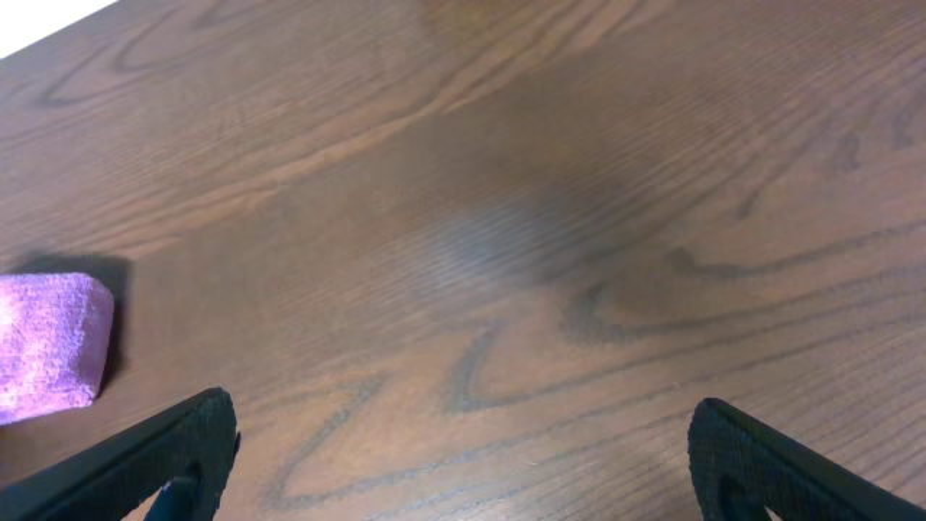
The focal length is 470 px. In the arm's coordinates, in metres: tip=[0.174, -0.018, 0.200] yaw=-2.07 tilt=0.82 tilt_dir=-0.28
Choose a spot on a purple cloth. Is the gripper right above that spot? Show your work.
Purple cloth: pixel (55, 306)
Going straight down, the gripper lands at: (537, 436)
Offset right in the image ≈ -0.346 m
Offset up in the image ≈ 0.088 m
Image right, in the arm's axes = (cos(yaw), sin(yaw)) = (cos(-2.07), sin(-2.07)) = (-0.479, -0.878)
Image up, in the arm's axes = (-sin(yaw), cos(yaw)) = (0.878, -0.479)
Move = offset right * image right + offset up * image up = -0.346 * (-0.479, -0.878) + 0.088 * (0.878, -0.479) = (0.243, 0.262) m
Target = tip + move = (0.174, -0.018) + (0.243, 0.262) = (0.417, 0.244) m
Length of the move = sqrt(0.243^2 + 0.262^2) = 0.357 m
Lined up (within 0.02 m)? 0.357 >= 0.02, so no
